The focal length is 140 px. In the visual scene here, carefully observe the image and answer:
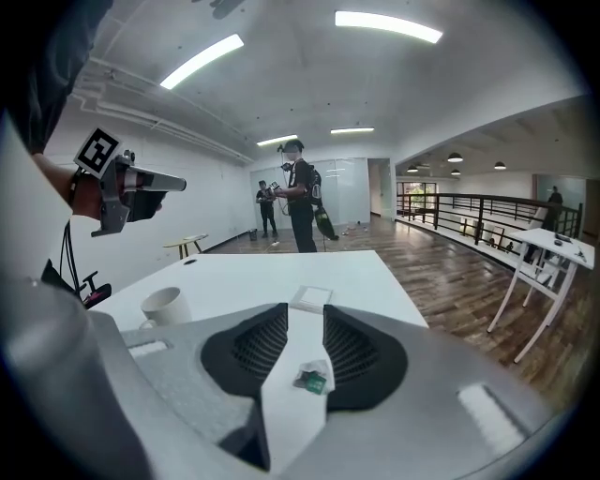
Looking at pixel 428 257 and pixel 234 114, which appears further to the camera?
pixel 234 114

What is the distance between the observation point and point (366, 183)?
4.139 m

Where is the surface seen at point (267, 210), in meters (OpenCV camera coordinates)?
(-1.047, -0.854, 3.813)

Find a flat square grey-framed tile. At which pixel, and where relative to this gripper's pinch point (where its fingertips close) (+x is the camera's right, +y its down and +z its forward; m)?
(311,298), offset (0.019, 0.061, 0.166)

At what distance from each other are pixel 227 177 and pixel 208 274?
4235 mm

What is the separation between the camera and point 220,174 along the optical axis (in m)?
3.367

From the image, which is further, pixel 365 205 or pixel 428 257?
pixel 365 205

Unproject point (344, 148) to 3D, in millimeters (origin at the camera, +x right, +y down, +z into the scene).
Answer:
(1210, -2903, 3929)

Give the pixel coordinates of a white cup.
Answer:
[167, 305]

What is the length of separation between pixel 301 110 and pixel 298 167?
3.162 m

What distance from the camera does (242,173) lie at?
4292 mm

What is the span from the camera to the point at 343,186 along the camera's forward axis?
425.5 centimetres

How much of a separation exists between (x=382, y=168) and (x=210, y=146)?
5189 mm

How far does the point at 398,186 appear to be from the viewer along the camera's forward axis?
4261mm

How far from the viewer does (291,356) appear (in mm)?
155

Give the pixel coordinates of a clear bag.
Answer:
(313, 377)

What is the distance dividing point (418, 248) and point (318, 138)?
4151mm

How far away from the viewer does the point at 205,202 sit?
293.9 centimetres

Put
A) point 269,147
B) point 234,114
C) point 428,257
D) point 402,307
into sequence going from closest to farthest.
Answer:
point 402,307 → point 428,257 → point 234,114 → point 269,147

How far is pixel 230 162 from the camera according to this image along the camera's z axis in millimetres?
3681
